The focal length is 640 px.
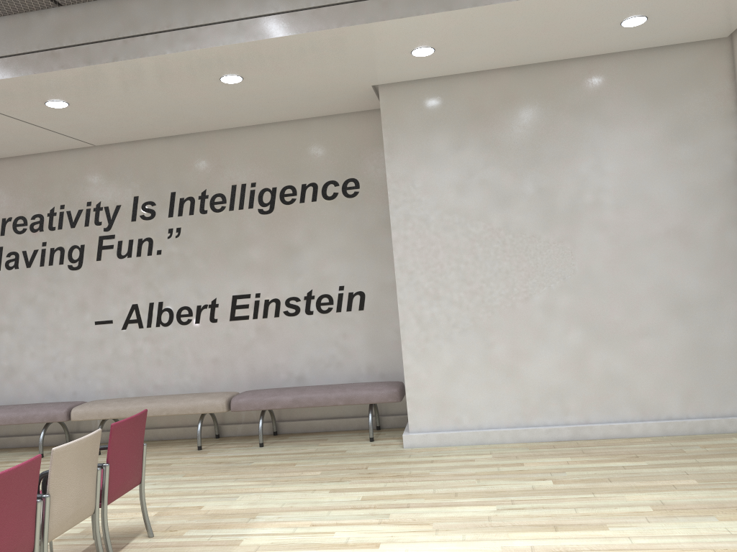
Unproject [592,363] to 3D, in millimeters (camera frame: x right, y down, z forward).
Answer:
(2071, 802, 5897)

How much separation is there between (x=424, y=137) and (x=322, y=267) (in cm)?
193

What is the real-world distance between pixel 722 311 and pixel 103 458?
20.7ft

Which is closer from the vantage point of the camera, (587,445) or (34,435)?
(587,445)

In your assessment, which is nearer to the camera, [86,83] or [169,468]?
[86,83]

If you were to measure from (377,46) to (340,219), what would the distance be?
2.37 metres

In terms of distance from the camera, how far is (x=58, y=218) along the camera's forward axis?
301 inches

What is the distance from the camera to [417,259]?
20.1 ft

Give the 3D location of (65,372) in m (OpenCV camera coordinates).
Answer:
(-3.63, 1.15, 7.65)

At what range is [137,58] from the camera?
493 centimetres

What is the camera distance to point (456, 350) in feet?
20.0

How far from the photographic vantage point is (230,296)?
7.32m

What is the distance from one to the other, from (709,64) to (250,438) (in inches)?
232

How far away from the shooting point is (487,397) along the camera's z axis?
604cm

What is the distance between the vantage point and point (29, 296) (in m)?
7.72

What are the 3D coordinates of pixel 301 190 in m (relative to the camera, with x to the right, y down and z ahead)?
(-0.75, -0.97, 7.19)

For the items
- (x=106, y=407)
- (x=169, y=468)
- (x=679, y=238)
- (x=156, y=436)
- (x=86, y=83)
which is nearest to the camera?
(x=86, y=83)

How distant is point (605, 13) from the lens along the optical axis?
485 centimetres

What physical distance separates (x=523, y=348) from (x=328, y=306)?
88.7 inches

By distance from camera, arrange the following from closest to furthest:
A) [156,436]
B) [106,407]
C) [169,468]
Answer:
[169,468] → [106,407] → [156,436]

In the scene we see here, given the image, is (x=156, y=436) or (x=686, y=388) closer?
(x=686, y=388)

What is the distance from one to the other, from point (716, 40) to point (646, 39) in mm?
742

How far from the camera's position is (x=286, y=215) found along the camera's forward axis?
722 centimetres
